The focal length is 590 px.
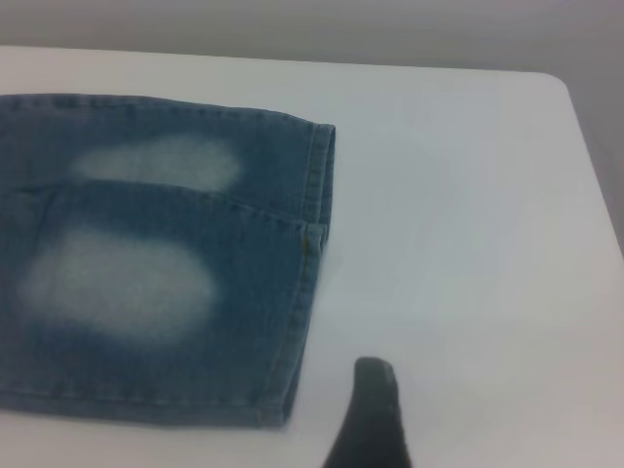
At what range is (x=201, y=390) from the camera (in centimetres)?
44.6

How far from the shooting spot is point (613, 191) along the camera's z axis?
807 millimetres

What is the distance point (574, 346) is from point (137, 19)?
0.670 meters

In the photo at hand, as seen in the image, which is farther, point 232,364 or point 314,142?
point 314,142

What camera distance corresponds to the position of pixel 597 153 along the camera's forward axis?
85.5cm

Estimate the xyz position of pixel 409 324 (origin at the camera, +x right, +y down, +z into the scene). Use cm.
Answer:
(8.8, 7.3, 51.0)

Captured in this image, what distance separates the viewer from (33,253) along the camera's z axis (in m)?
0.517

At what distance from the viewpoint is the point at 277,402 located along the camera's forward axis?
0.445 m

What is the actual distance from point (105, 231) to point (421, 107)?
15.17 inches

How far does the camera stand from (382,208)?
596 mm

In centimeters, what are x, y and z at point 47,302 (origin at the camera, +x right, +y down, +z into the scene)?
(-21.0, 5.1, 48.6)

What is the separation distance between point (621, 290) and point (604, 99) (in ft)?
1.337

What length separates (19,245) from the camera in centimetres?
52.3

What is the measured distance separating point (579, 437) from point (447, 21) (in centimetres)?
53.9

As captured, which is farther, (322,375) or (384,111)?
(384,111)

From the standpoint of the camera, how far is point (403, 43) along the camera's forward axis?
0.800 metres

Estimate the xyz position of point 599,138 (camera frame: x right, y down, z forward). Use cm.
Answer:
(42.6, -14.7, 87.3)

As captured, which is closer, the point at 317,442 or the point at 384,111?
the point at 317,442

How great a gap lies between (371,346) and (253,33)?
50.1 centimetres

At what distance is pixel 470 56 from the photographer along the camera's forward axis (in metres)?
0.806

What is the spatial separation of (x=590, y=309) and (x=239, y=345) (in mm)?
306
